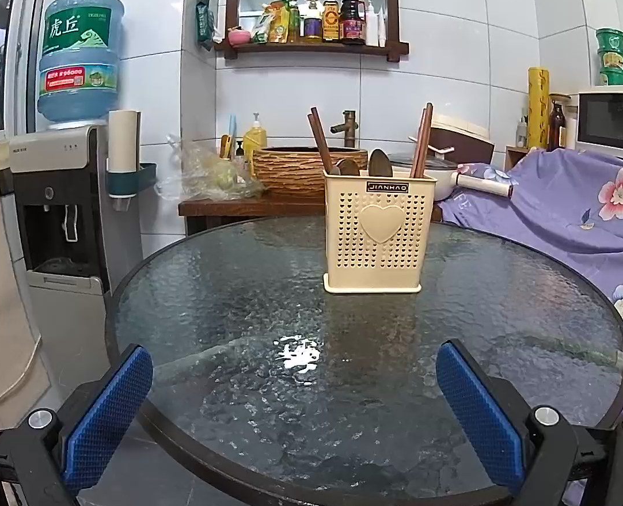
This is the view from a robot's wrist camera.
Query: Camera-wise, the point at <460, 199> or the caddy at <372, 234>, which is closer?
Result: caddy at <372, 234>
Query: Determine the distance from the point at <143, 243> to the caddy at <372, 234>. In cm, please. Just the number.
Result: 93.4
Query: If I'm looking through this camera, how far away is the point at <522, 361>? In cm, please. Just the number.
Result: 31.6
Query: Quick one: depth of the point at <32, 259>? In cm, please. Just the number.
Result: 83.6
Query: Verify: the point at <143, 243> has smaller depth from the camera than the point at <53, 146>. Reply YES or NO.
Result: NO
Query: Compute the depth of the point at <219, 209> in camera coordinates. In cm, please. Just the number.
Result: 101.4
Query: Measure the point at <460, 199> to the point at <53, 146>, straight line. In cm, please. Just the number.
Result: 118.0
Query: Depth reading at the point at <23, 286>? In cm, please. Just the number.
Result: 83.8
